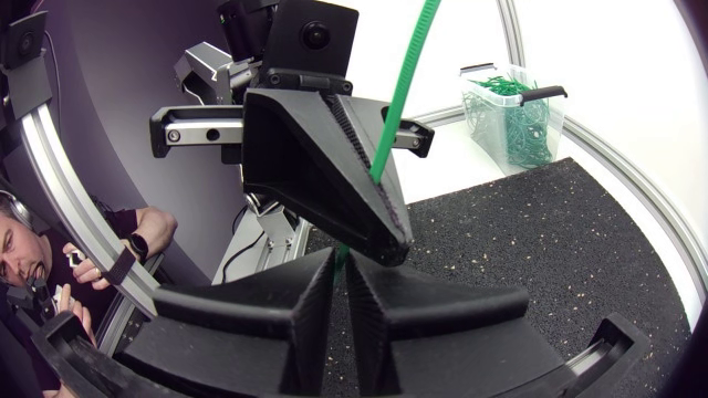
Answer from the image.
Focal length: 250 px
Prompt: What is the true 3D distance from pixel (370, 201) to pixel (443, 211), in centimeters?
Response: That's roughly 38.6 centimeters.

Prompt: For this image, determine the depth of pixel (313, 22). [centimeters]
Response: About 11.9 centimeters from the camera.

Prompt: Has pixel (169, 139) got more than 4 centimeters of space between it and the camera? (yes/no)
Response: Yes

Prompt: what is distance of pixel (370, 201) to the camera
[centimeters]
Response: About 6.5 centimeters.

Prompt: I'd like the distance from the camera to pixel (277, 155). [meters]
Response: Roughly 0.105 meters.

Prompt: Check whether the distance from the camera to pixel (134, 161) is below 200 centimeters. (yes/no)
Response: Yes

